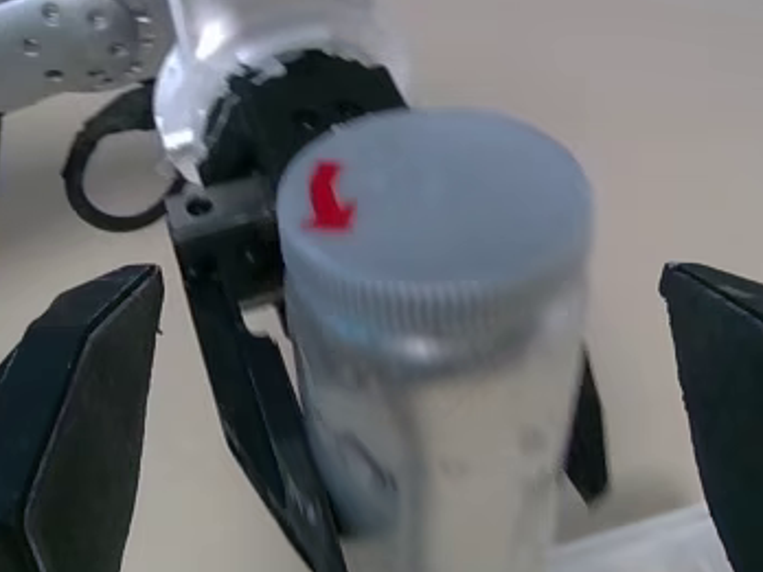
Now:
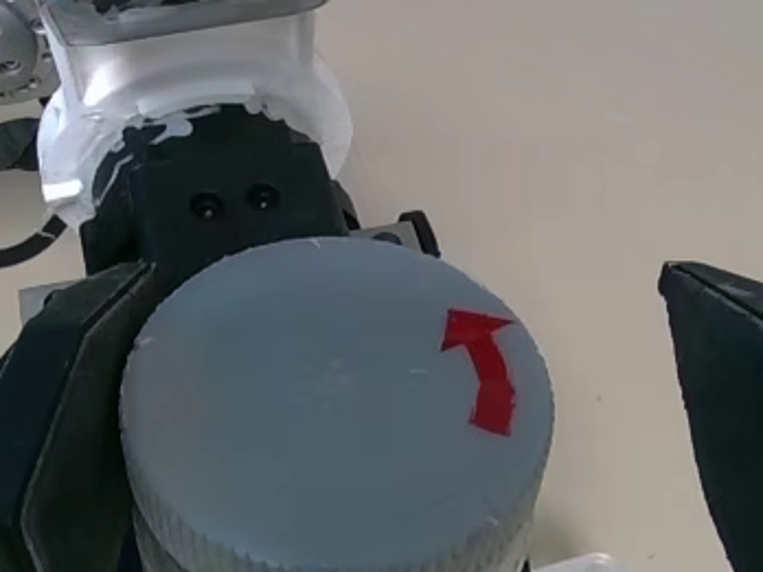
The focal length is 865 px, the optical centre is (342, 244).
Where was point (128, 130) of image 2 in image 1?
[232, 78]
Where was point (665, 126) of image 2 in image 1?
[748, 94]
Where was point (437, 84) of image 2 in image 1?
[517, 74]
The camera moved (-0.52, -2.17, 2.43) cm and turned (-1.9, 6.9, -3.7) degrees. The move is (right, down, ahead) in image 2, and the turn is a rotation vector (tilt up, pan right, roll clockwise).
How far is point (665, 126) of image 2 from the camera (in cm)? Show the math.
Match in image 1: (748, 94)
Lens distortion: small
Corrected for the turn = (748, 94) rotated by (1.9, -6.9, 3.7) degrees = (638, 94)
Disparity in y = 94 - 126 = -32 px
Pixels from centre = 94 - 244 = -150 px
Depth = (focal length * move down - pixels from centre * move ahead) / disparity = (865 * (-2.17) - (-150) * 2.43) / (-32) = (-1877.05 - (-364.5)) / (-32) = -1512.55 / (-32) = 47.3 cm
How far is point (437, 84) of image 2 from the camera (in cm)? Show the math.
Match in image 1: (517, 74)
Lens distortion: small
Corrected for the turn = (517, 74) rotated by (1.9, -6.9, 3.7) degrees = (423, 55)
Disparity in y = 55 - 84 = -29 px
Pixels from centre = 55 - 244 = -189 px
Depth = (focal length * move down - pixels from centre * move ahead) / disparity = (865 * (-2.17) - (-189) * 2.43) / (-29) = (-1877.05 - (-459.27)) / (-29) = -1417.78 / (-29) = 48.9 cm
